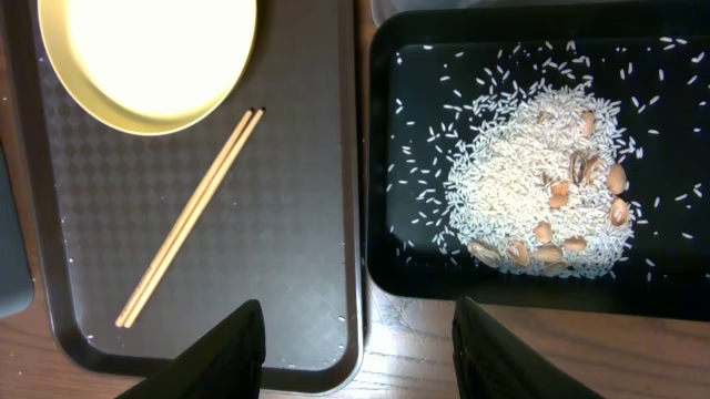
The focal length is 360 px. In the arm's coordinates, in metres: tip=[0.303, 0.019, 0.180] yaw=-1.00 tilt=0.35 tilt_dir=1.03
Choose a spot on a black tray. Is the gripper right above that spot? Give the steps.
Black tray: pixel (605, 27)
Where the gripper would land: (392, 216)
Error right in the image ≈ 0.135 m
Error up in the image ≈ 0.129 m
Image right, in the arm's axes = (cos(yaw), sin(yaw)) = (cos(-1.00), sin(-1.00)) = (0.540, -0.841)
Image up, in the arm's axes = (-sin(yaw), cos(yaw)) = (0.841, 0.540)
Move = error right × image right + error up × image up = 0.135 × (0.540, -0.841) + 0.129 × (0.841, 0.540) = (0.181, -0.044) m
Goal = tip + move = (0.303, 0.019) + (0.181, -0.044) = (0.484, -0.025) m
Distance to move = √(0.181² + (-0.044)²) = 0.186 m
Lined up (within 0.02 m)? 0.186 ≥ 0.02, so no
